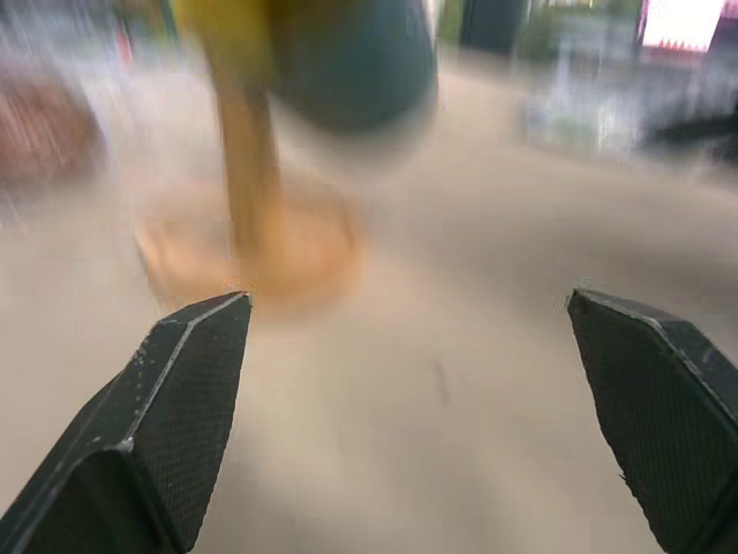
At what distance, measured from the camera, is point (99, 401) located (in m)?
0.061

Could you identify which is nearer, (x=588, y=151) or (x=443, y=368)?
(x=443, y=368)

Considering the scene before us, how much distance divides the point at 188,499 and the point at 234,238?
191mm

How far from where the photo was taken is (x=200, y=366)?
7.2cm

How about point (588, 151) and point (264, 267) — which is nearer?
point (264, 267)

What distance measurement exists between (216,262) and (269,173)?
0.174ft

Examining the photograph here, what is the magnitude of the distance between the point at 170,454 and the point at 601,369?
0.075 metres

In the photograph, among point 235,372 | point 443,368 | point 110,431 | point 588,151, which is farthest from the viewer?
point 588,151

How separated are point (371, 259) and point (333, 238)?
1.12 inches

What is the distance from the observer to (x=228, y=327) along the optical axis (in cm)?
8.7

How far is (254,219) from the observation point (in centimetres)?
23.8

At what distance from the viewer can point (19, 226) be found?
10.32 inches

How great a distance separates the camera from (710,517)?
0.197 feet

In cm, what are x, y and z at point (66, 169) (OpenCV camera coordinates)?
(-18.9, -6.8, 28.1)

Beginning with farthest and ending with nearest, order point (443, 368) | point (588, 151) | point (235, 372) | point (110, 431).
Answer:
1. point (588, 151)
2. point (443, 368)
3. point (235, 372)
4. point (110, 431)

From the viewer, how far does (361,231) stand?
284mm

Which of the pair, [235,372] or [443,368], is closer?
[235,372]

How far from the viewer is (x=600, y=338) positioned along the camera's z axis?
86 millimetres

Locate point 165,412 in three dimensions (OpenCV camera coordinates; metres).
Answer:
(-0.028, 0.018, 0.062)

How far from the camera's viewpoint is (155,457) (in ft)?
0.193

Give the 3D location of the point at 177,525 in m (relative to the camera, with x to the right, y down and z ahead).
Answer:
(-0.027, 0.035, 0.063)

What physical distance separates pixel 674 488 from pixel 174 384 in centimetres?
7.4
